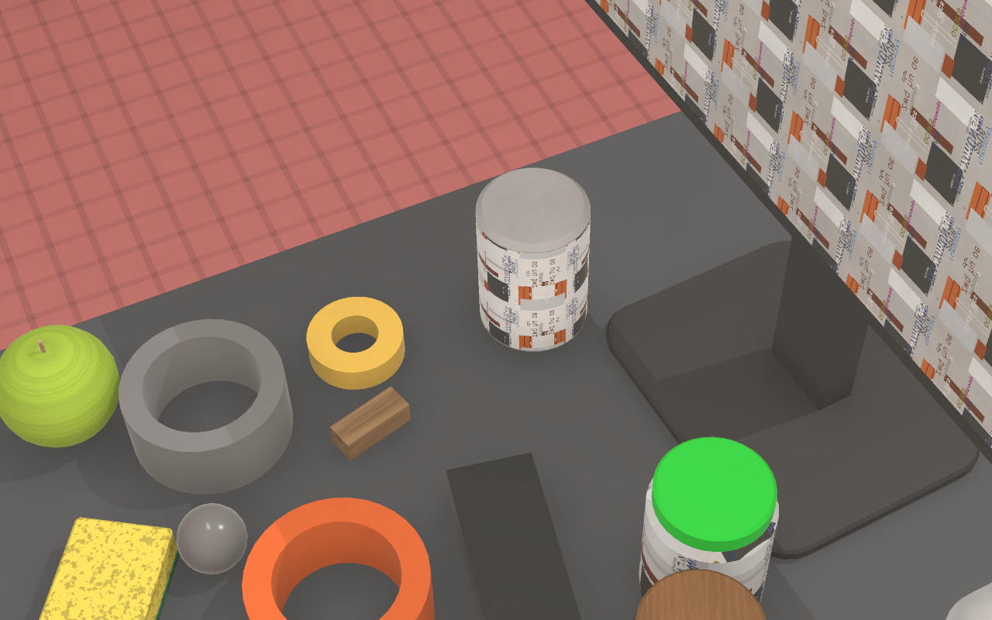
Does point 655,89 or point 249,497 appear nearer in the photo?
point 249,497

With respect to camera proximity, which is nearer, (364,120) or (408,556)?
(408,556)

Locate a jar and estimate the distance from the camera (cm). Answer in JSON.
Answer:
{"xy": [710, 514], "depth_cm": 89.9}

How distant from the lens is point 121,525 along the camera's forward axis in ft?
3.27

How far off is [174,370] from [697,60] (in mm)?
394

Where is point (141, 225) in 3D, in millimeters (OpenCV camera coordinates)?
(-441, -105, 2035)

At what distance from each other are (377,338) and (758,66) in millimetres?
321

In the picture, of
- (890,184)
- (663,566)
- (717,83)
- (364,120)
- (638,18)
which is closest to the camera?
(890,184)

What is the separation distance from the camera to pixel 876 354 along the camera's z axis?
43.00 inches

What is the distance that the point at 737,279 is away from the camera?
3.727 ft

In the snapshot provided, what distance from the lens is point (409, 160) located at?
6.882 feet

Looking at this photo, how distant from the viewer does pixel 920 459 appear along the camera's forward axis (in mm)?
1039

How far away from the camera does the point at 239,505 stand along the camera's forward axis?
103.9cm

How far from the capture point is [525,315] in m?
1.08

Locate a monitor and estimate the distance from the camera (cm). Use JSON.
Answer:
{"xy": [869, 238], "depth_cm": 90.3}

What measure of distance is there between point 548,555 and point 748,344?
22.2 cm

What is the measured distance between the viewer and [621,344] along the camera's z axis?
110.2 centimetres

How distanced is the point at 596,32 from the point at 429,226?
112.2 cm

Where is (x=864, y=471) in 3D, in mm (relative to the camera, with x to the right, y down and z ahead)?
(233, 102, 1034)
